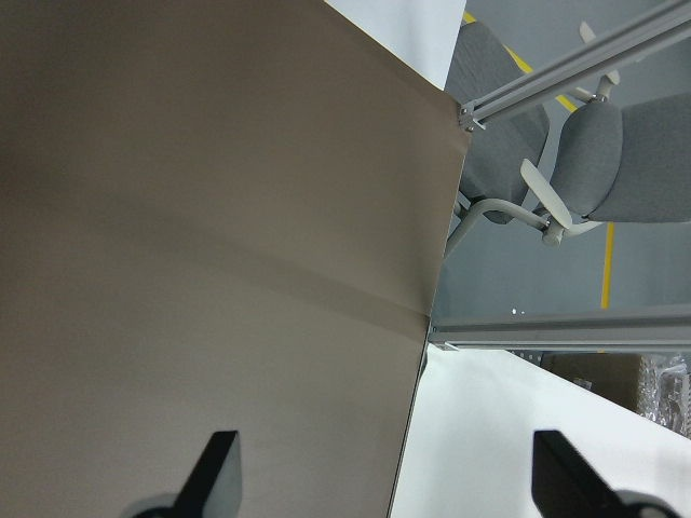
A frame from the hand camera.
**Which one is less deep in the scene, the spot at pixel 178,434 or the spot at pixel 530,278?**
The spot at pixel 178,434 is the nearer one.

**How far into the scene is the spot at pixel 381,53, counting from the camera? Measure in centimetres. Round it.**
63 centimeters from the camera.

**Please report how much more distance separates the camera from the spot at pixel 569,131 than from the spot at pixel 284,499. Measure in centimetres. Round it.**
About 95 centimeters further away.

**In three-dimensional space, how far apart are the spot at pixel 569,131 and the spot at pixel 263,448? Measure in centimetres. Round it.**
Straight line: 130 centimeters.

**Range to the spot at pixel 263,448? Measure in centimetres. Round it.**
I'd say 46 centimeters.

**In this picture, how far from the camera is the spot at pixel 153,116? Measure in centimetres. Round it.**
Looks like 47 centimeters.

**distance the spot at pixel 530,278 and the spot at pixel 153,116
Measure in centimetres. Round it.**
Estimated: 199 centimeters.

